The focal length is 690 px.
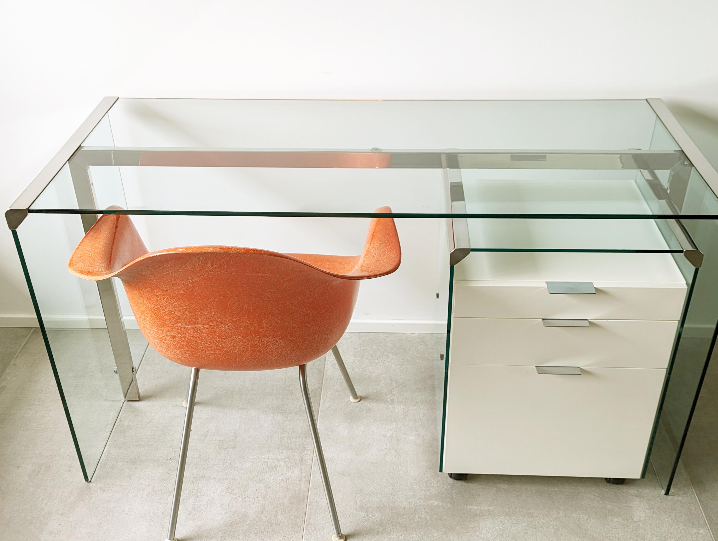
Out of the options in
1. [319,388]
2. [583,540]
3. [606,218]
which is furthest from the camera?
[319,388]

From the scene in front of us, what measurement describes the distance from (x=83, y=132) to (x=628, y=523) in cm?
148

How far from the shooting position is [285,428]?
5.76ft

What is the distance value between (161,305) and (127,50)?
0.78 metres

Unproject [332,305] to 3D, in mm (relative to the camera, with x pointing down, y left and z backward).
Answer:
(66, 50, -1294)

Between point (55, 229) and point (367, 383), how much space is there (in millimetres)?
908

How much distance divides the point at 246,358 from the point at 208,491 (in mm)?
459

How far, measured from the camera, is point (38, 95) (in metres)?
1.74

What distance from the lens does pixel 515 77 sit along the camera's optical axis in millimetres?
1668

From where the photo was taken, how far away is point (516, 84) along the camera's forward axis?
1676 millimetres

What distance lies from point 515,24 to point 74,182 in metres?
1.04

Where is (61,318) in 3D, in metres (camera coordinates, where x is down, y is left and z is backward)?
(0.10, 0.64, -1.48)

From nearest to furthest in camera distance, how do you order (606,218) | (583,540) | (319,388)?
(606,218)
(583,540)
(319,388)

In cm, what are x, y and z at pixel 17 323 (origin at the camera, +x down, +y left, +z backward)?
(17, 107, -215)

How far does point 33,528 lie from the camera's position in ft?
4.93

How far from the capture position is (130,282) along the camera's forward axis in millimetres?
1196

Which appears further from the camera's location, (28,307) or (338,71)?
(28,307)

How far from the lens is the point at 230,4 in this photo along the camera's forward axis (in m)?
1.61

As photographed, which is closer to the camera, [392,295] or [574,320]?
[574,320]

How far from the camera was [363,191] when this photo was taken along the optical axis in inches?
52.6

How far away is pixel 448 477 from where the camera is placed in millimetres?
1611

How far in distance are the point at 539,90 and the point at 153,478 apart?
132 centimetres
